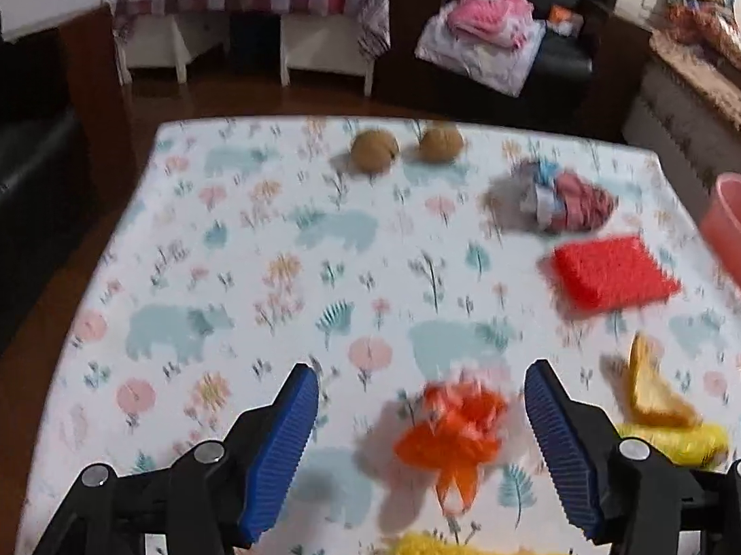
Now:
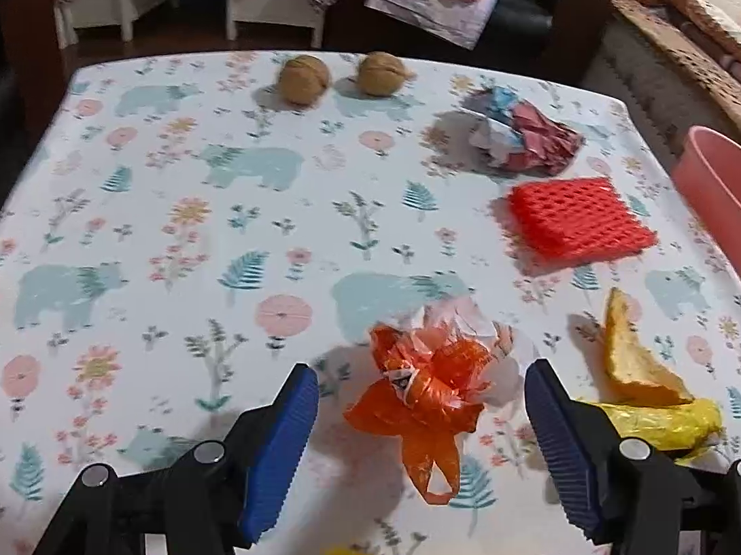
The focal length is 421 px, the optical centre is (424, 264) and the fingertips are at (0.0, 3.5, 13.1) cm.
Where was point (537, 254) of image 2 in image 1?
[575, 304]
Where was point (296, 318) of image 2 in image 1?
[380, 356]
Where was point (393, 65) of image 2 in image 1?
[452, 138]
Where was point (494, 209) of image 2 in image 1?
[540, 267]
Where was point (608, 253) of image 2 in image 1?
[637, 302]
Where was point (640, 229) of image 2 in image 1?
[665, 279]
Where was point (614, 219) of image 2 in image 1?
[642, 271]
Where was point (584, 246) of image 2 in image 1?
[615, 296]
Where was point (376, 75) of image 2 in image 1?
[438, 148]
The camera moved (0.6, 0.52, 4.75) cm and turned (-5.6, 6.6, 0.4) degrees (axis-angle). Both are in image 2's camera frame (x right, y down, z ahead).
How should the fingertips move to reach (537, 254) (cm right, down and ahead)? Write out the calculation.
Match in image 1: (575, 304)
Lens distortion: too large to triangulate
Estimated depth ≈ 23.1 cm
Right of the camera = (x - centre x) · depth / focal length = (537 - 424) · 23.1 / 421 = 6.2 cm
Down from the camera = (y - centre y) · depth / focal length = (254 - 264) · 23.1 / 421 = -0.5 cm
From the fingertips = (right, down, depth) - fingertips = (6.2, -0.5, 23.1) - (0.0, 3.5, 13.1) = (6.2, -4.0, 10.0) cm
Is that point where the fingertips would close? no
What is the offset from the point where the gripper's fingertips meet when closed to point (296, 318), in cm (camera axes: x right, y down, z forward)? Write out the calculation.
Match in image 1: (380, 356)
Lens distortion: too large to triangulate
Estimated depth ≈ 17.1 cm
Right of the camera ≈ -5.4 cm
Down from the camera ≈ 2.3 cm
From the fingertips = (right, down, depth) - fingertips = (-5.4, 2.3, 17.1) - (0.0, 3.5, 13.1) = (-5.4, -1.2, 4.0) cm
Is that point where the fingertips would close? no
